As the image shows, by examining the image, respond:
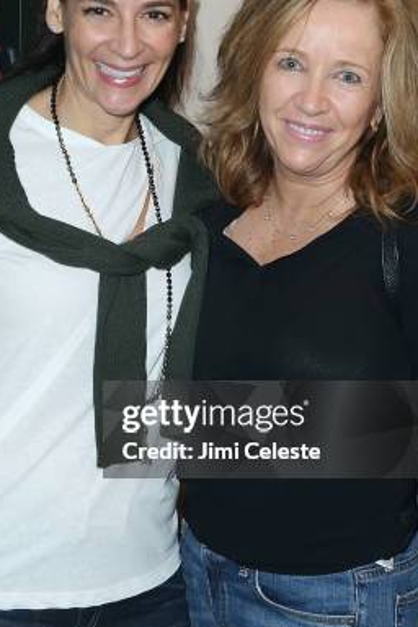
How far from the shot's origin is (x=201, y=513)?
170 centimetres

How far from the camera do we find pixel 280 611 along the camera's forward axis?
1.61 meters

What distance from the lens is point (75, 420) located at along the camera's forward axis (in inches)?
59.9

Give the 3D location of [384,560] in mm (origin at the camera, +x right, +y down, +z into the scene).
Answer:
(252, 355, 1612)

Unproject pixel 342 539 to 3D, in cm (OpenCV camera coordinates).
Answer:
(19, 32, 159)

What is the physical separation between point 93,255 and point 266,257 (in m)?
0.32

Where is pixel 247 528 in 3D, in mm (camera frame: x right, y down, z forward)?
(56, 313, 1630)

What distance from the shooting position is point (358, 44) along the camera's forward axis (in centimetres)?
160

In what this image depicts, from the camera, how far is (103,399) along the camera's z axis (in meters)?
1.51

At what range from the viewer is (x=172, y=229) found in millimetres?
1624

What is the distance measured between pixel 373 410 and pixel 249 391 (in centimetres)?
18

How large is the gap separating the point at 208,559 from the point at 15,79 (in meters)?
0.77

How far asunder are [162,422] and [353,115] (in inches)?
21.3

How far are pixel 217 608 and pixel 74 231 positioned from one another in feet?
2.03

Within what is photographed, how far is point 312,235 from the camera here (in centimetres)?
165

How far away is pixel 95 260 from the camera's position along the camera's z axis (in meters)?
1.49

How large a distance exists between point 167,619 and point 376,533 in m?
0.34

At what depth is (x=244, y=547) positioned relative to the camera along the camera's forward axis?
1631mm
